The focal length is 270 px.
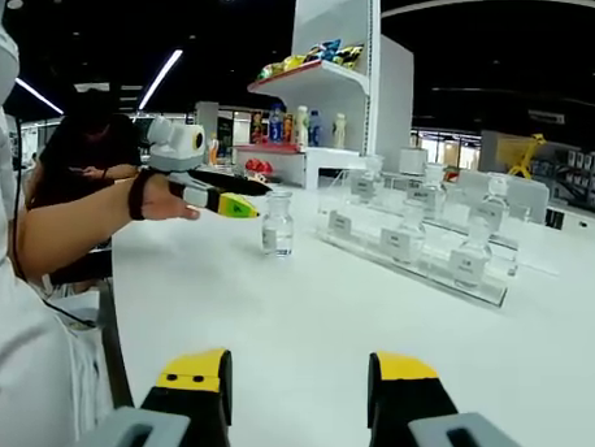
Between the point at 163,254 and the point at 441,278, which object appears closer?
the point at 441,278

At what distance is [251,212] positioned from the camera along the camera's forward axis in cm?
32.0

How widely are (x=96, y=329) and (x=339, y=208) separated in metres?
0.439

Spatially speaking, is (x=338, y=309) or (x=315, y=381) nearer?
(x=315, y=381)

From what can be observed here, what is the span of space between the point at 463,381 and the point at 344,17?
1.616 metres

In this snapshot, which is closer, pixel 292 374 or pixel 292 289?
pixel 292 374

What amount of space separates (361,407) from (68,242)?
0.432m

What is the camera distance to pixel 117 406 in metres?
0.173

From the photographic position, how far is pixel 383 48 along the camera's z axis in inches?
109.17

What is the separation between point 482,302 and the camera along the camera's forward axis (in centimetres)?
27.3

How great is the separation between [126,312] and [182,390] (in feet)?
0.665

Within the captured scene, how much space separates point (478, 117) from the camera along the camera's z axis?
4273 mm

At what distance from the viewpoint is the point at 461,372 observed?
168 millimetres

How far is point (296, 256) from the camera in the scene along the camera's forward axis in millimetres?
403

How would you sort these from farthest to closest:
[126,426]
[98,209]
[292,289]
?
[98,209]
[292,289]
[126,426]

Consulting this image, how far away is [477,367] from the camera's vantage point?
170 millimetres

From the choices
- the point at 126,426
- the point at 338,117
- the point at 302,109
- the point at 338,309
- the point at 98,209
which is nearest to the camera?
the point at 126,426

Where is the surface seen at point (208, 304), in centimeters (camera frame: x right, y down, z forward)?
(-9.1, 8.3, 26.2)

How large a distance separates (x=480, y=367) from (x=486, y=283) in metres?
0.138

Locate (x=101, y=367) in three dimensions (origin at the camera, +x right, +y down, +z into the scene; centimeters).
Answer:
(-21.8, 15.9, 21.5)

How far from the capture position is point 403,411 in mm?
59

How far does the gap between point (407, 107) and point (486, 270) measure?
3.553 meters

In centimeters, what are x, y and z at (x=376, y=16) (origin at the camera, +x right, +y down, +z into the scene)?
(39.2, -105.3, 105.5)
